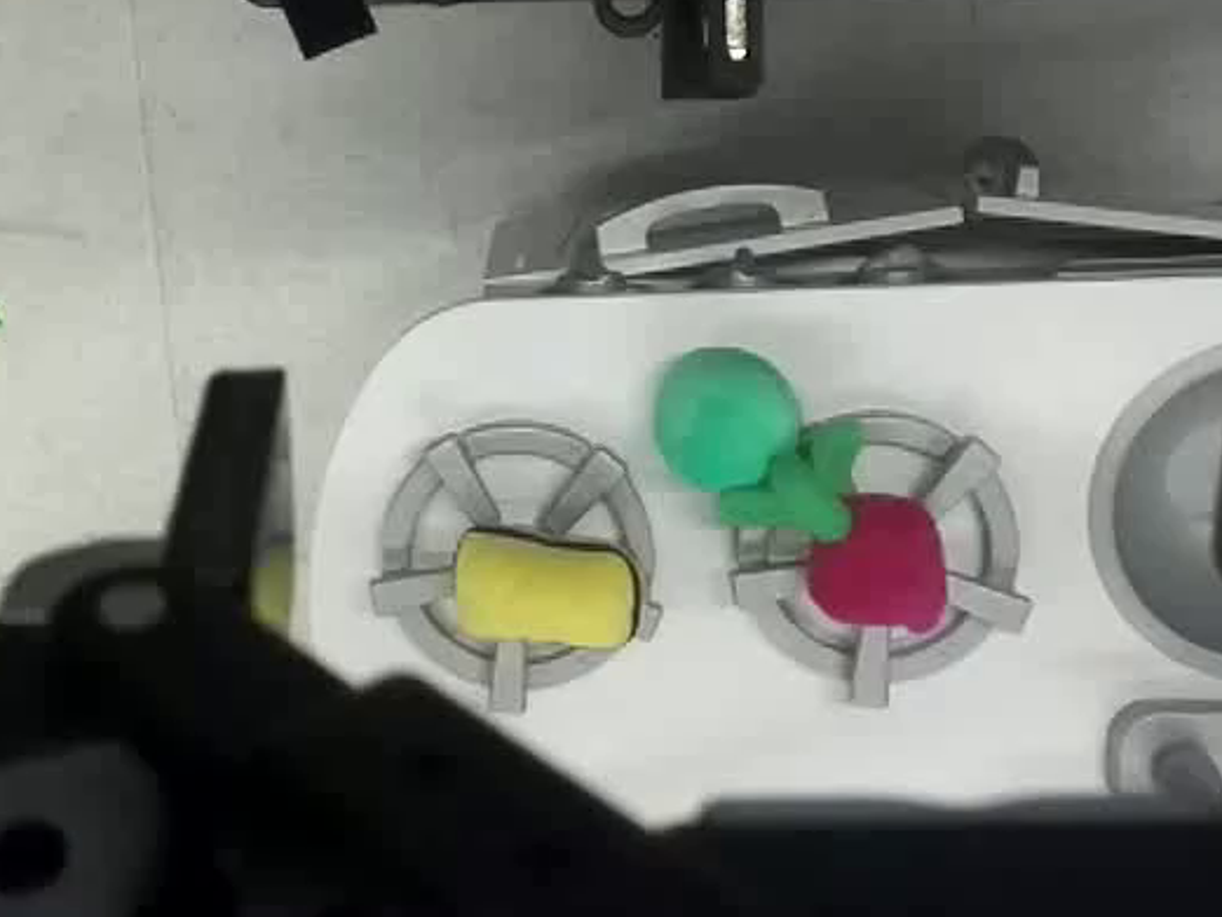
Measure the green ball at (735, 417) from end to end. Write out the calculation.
Physical span ≈ 6.6 cm
Edges: (656, 426), (798, 411)
Span in the image = √((798 − 656)² + (426 − 411)²) = 143 px
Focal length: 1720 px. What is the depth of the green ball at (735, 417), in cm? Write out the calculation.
Depth = focal length × physical span ÷ span in the image = 1720 × 6.6 ÷ 143 = 79.4 cm
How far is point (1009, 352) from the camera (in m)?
0.830
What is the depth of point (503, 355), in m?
0.844
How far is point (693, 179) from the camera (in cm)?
130.9
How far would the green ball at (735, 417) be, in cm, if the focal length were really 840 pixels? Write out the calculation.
Depth = focal length × physical span ÷ span in the image = 840 × 6.6 ÷ 143 = 38.8 cm
